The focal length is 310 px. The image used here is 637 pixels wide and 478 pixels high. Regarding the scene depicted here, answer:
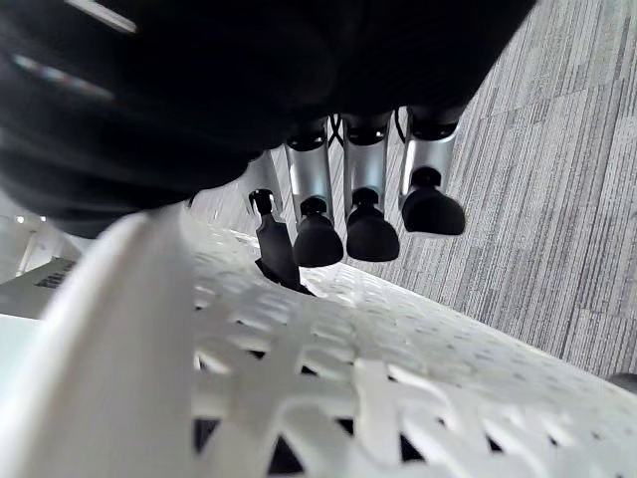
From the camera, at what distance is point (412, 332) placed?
0.123 metres

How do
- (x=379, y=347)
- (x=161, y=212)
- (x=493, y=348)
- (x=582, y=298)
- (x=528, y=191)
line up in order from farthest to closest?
(x=528, y=191), (x=582, y=298), (x=493, y=348), (x=379, y=347), (x=161, y=212)

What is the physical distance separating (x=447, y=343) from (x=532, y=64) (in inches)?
35.39

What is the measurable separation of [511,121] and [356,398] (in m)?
0.879

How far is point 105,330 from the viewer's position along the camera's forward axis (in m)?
0.056

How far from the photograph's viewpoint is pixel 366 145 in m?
0.117

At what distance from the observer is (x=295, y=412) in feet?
0.179

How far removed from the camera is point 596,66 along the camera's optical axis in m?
0.616

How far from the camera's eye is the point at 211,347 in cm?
6.6

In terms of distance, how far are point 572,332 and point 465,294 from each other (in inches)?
7.78

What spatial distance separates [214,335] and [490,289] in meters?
0.721

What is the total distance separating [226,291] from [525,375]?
10.2 cm

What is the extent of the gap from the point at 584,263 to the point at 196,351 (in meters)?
0.700

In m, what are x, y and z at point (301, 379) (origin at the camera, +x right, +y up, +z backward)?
(-0.001, -0.025, -0.063)

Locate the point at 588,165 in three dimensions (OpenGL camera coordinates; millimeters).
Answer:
(528, 163, -583)

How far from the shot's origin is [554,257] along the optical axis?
584mm

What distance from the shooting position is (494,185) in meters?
0.720

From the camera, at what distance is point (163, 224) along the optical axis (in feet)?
0.198

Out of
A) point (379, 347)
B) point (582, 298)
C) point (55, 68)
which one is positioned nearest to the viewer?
point (55, 68)

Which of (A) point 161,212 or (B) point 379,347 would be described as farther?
(B) point 379,347

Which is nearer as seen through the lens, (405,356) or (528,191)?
(405,356)

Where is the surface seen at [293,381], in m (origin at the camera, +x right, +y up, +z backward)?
(-0.002, -0.025, -0.062)

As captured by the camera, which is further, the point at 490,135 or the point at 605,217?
the point at 490,135
